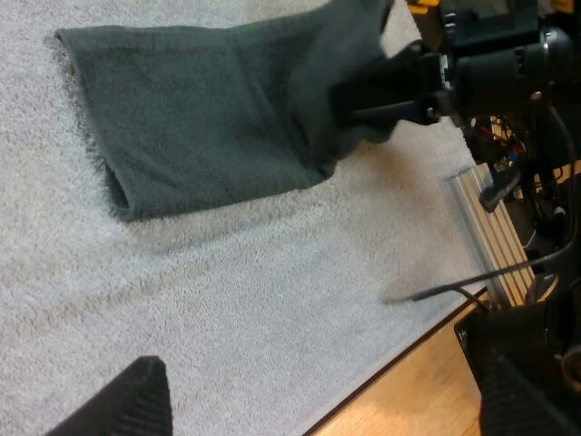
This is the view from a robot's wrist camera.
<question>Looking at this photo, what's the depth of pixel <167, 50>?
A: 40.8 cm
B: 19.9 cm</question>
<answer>A</answer>
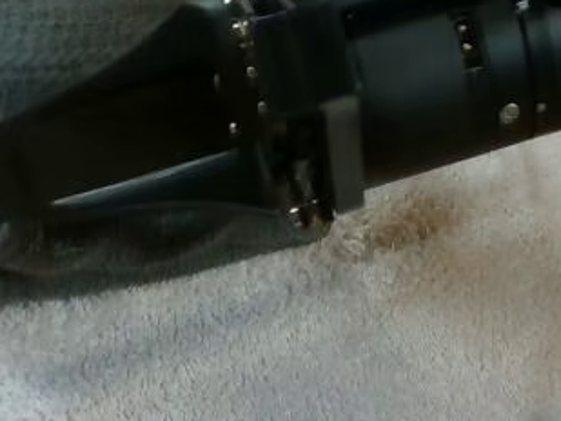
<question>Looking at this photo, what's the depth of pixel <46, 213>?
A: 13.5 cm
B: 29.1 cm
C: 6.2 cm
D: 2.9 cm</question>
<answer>B</answer>
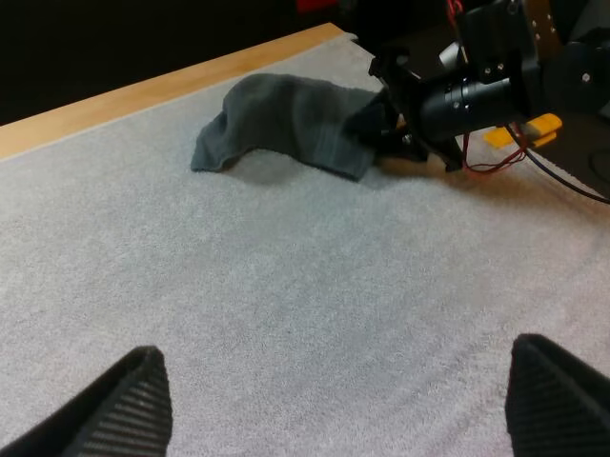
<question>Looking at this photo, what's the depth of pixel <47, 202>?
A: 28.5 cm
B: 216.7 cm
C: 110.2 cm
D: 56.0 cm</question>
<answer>D</answer>
